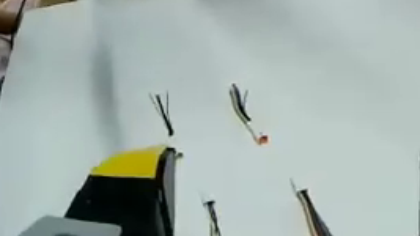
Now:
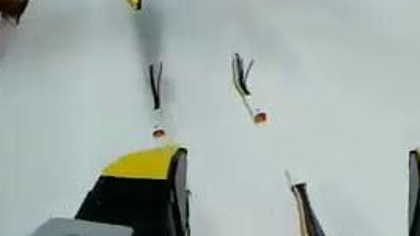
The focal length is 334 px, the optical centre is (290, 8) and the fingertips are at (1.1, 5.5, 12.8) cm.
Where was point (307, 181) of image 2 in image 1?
[308, 187]
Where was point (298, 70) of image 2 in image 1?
[287, 96]
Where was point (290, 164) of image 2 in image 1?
[293, 174]
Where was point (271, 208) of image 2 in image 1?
[278, 212]
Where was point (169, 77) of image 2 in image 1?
[173, 104]
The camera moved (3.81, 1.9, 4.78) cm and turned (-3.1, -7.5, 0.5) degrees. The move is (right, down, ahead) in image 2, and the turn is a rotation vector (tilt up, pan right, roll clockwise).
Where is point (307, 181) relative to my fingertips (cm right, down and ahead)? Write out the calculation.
Match in image 1: (308, 187)
Lens distortion: significant, but it mostly cancels in the depth
With the camera's turn undone = (308, 187) rotated by (3.1, 7.5, -0.5) degrees = (353, 167)
Parallax in x = 353 - 307 = 46 px
Pixels from centre = 353 - 290 = 63 px
Depth = (focal length × move right - pixels from centre × move ahead) / parallax = (334 × 3.81 - 63 × 4.78) / 46 = (1272.54 - 301.14) / 46 = 971.4 / 46 = 21.1 cm
Right of the camera ≈ 1.2 cm
Down from the camera ≈ 12.1 cm
From the fingertips = (right, down, depth) - fingertips = (1.2, 12.1, 21.1) - (1.1, 5.5, 12.8) = (0.1, 6.6, 8.3) cm
Would closing now pinch that exact spot? no
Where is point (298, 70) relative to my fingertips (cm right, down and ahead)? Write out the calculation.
Match in image 1: (287, 96)
Lens distortion: small
With the camera's turn undone = (287, 96) rotated by (3.1, 7.5, -0.5) degrees = (331, 77)
Parallax in x = 331 - 298 = 33 px
Pixels from centre = 331 - 290 = 41 px
Depth = (focal length × move right - pixels from centre × move ahead) / parallax = (334 × 3.81 - 41 × 4.78) / 33 = (1272.54 - 195.98) / 33 = 1076.56 / 33 = 32.6 cm
Right of the camera = (x - centre x) × depth / focal length = (298 - 290) × 32.6 / 334 = 0.8 cm
Down from the camera = (y - centre y) × depth / focal length = (70 - 8) × 32.6 / 334 = 6.1 cm
From the fingertips = (right, down, depth) - fingertips = (0.8, 6.1, 32.6) - (1.1, 5.5, 12.8) = (-0.3, 0.6, 19.8) cm
Would closing now pinch that exact spot? no
